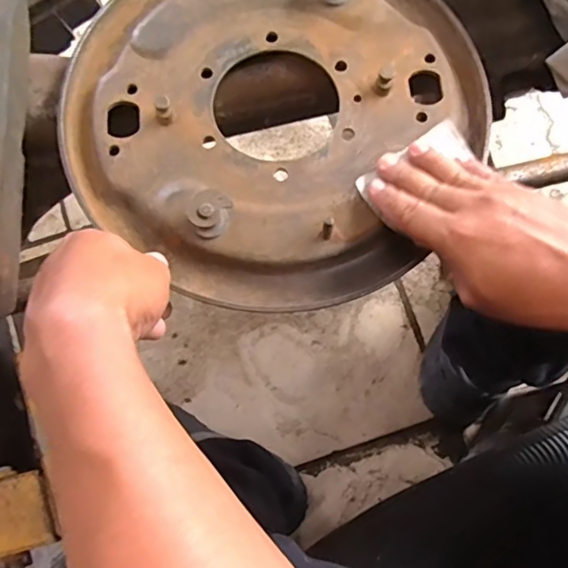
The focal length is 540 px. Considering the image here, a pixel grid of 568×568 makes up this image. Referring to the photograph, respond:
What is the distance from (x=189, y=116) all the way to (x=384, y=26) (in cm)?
16.5

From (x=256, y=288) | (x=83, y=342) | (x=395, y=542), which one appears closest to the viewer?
(x=83, y=342)

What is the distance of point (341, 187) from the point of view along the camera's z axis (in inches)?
14.95

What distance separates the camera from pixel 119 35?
43.8 cm

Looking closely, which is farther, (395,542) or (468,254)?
(395,542)

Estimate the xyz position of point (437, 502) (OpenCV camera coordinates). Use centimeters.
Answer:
(14.0, 20.0, 47.5)

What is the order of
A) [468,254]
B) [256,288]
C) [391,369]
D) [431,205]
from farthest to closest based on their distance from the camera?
[391,369] > [256,288] > [431,205] > [468,254]

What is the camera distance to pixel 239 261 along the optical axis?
0.368 meters

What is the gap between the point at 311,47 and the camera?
41.9 cm

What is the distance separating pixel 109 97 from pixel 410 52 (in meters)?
0.224

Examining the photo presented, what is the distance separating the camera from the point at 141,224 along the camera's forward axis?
15.23 inches

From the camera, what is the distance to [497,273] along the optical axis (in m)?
0.298

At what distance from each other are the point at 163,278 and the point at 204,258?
72mm

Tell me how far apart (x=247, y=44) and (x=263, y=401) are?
431 millimetres

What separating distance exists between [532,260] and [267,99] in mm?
266

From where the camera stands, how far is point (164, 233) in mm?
379

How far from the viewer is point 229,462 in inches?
21.19

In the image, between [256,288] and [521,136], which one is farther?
[521,136]

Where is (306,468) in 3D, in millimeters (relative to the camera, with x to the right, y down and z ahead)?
(29, 237, 674)

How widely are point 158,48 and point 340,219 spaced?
0.191 m

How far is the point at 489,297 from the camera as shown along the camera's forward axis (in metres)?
0.304

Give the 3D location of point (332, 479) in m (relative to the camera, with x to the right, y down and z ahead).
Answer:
(0.061, 0.250, 0.669)

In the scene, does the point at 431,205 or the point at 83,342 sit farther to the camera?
the point at 431,205
